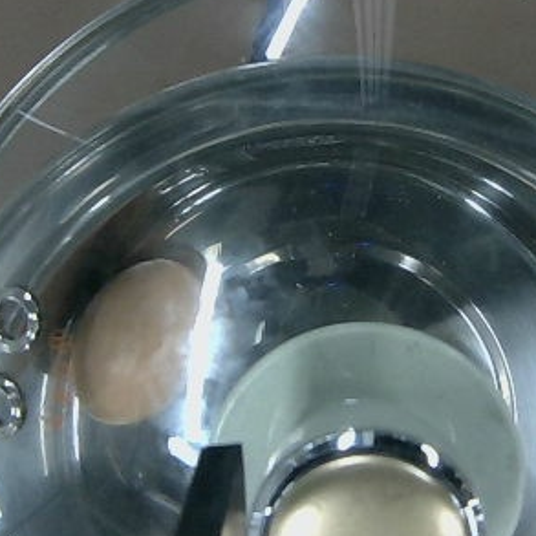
The egg at <132, 335> is approximately 3 cm in width.
The camera depth at the egg at <132, 335> is 23 cm.
At its longest, the egg at <132, 335> measures roughly 4 cm.
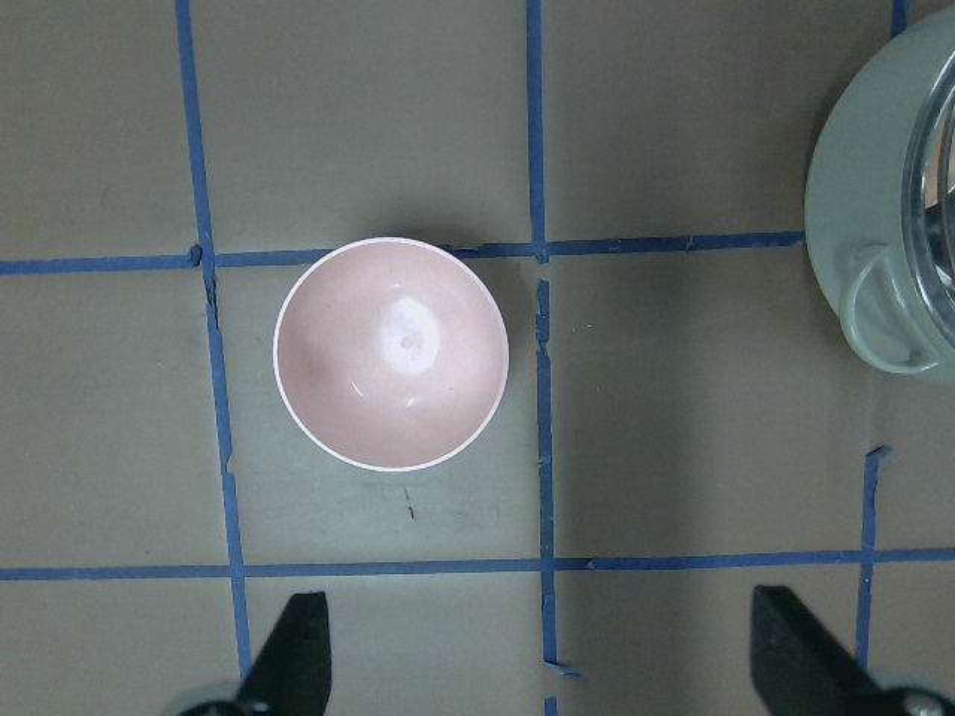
The pink bowl at <390, 346> is approximately 15 cm in width.
The camera depth at the pink bowl at <390, 346> is 49 cm.
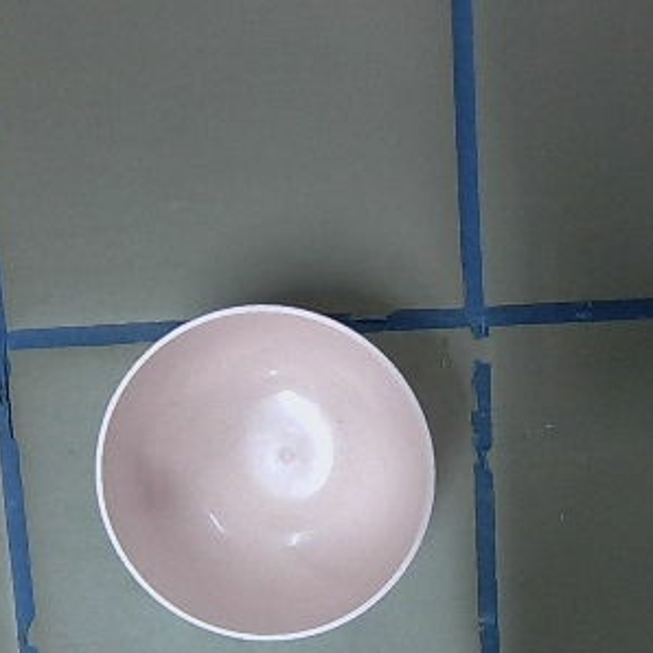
The camera depth at the pink bowl at <266, 456> is 50 cm.
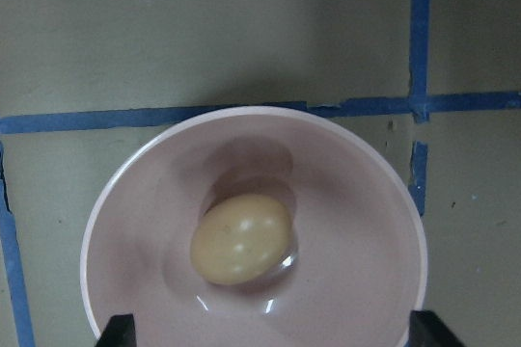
The camera depth at the egg at <243, 237> is 22 cm.
